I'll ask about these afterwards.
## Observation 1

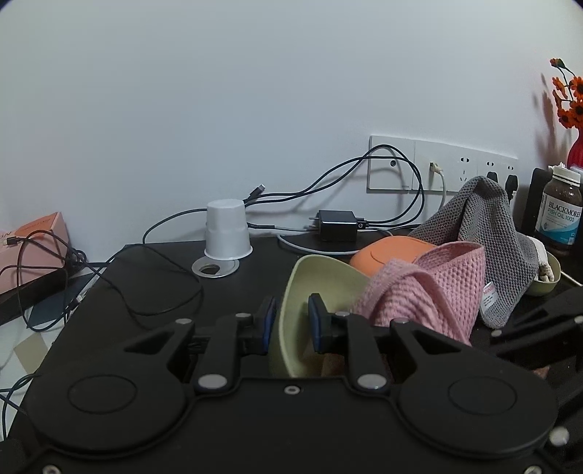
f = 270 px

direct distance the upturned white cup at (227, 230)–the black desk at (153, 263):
119 millimeters
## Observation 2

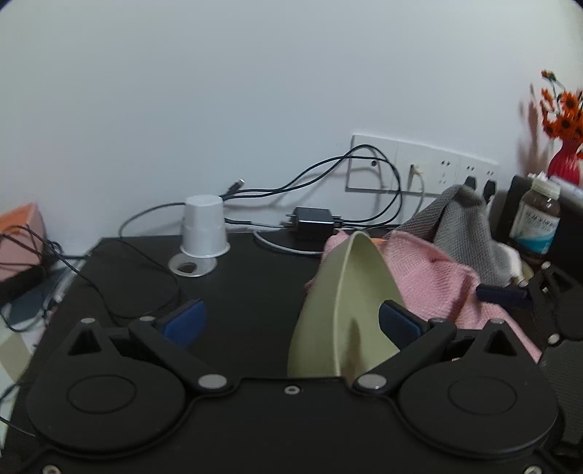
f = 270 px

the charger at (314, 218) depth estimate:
407 millimeters
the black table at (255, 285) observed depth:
307 millimeters
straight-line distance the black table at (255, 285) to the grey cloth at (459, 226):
275 millimeters
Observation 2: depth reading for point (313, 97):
383 millimeters
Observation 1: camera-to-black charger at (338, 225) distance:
398 millimeters
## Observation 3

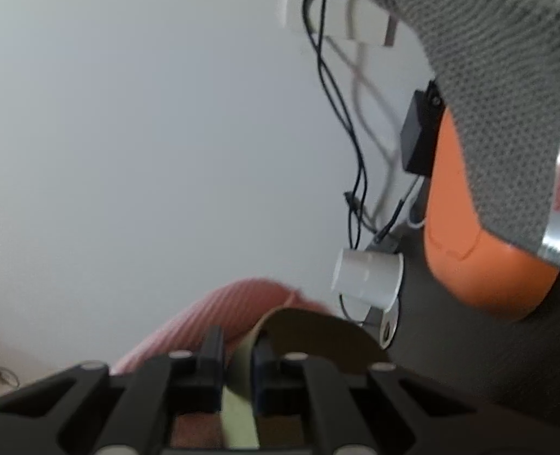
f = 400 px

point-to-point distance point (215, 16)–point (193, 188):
225 millimeters
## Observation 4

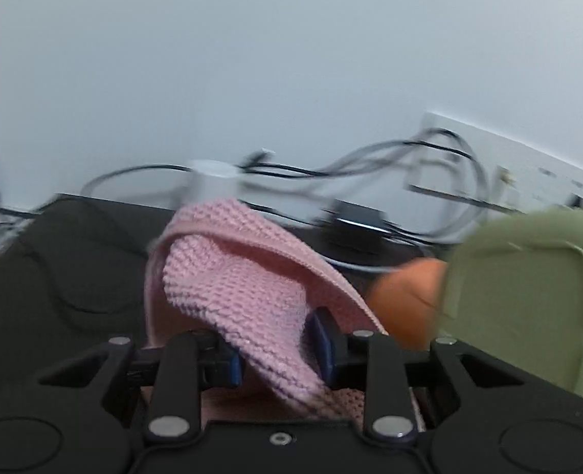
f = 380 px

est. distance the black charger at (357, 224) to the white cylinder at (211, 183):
162 millimeters
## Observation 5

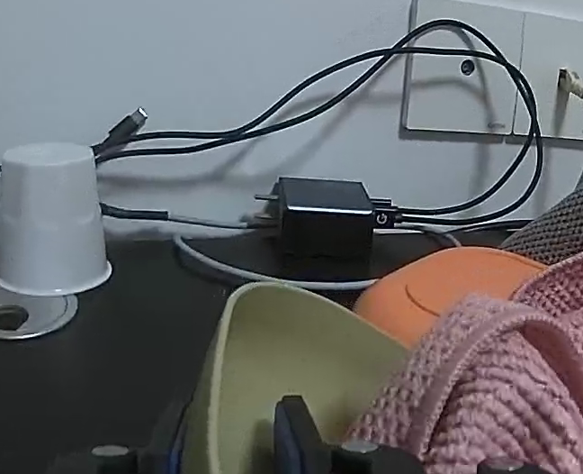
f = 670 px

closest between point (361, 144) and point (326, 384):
Point (326, 384)
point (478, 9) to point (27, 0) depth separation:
69 millimeters
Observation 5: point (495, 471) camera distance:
90 millimeters
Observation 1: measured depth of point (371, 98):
396 millimeters
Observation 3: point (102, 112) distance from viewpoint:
440 millimeters
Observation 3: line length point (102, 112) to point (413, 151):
350 millimeters
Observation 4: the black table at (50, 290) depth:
242 millimeters
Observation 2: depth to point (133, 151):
353 millimeters
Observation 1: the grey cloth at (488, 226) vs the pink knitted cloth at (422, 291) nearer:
The pink knitted cloth
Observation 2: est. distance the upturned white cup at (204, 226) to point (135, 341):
263 millimeters
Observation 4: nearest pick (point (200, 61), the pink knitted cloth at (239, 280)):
The pink knitted cloth at (239, 280)
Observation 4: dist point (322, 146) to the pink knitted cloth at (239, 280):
334 millimeters
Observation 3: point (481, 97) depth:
150 millimeters
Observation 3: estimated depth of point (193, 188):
502 millimeters
